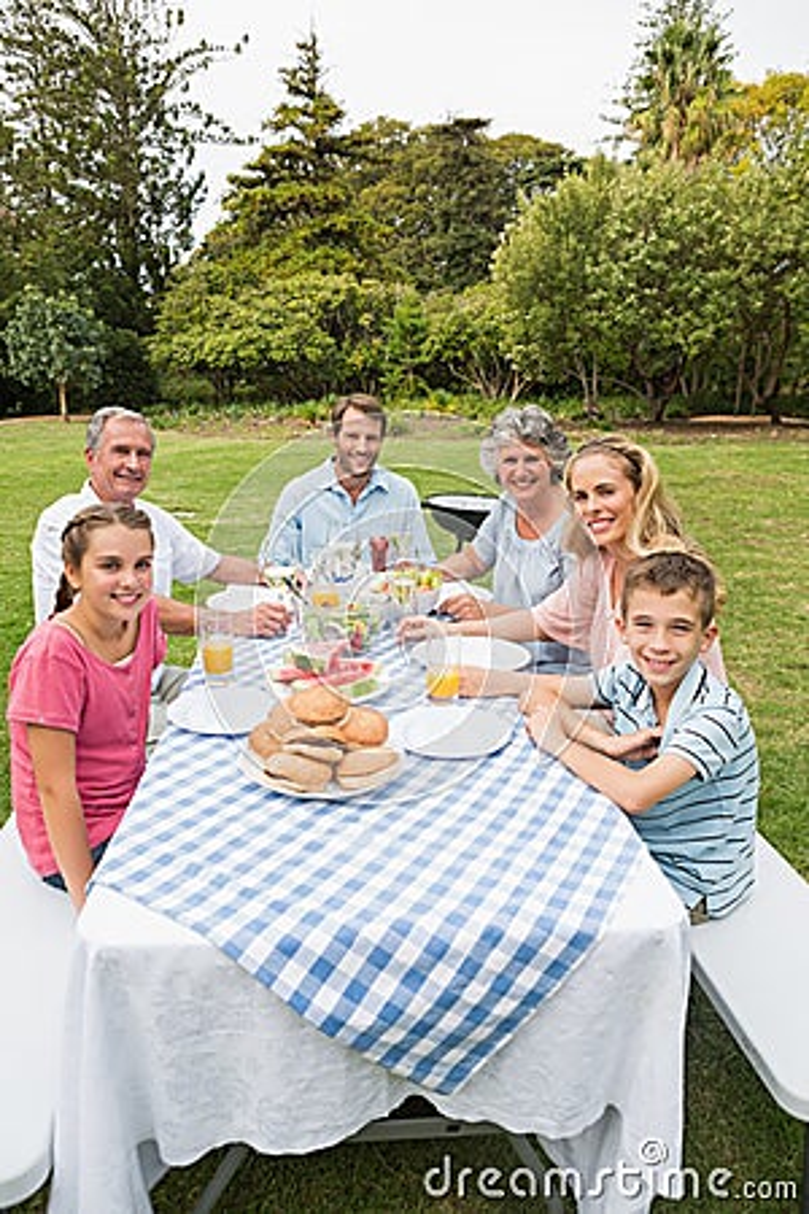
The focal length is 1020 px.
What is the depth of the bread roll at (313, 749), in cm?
161.1
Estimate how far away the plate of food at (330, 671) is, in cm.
189.8
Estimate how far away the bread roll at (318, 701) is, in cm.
168.3
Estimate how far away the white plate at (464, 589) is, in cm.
231.2
